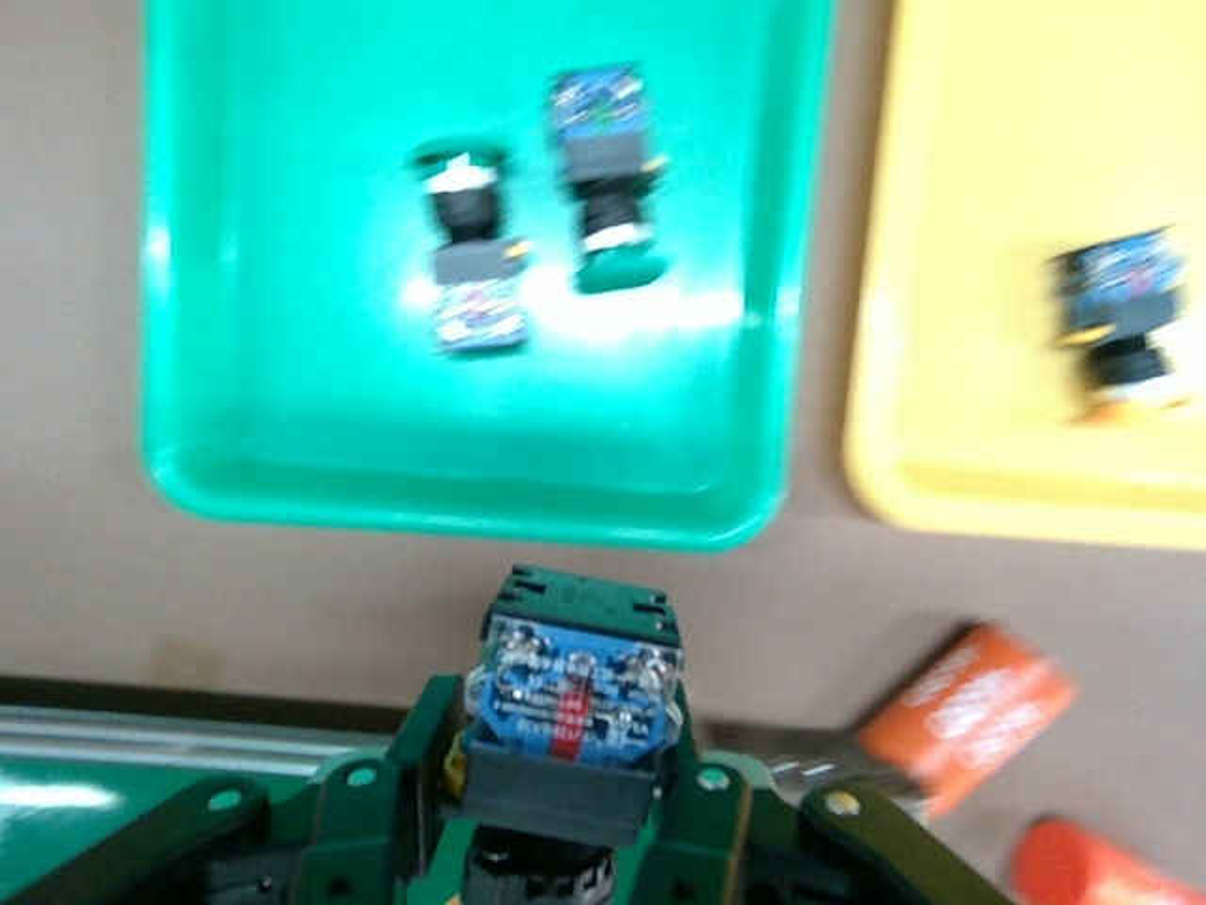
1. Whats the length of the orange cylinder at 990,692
8 centimetres.
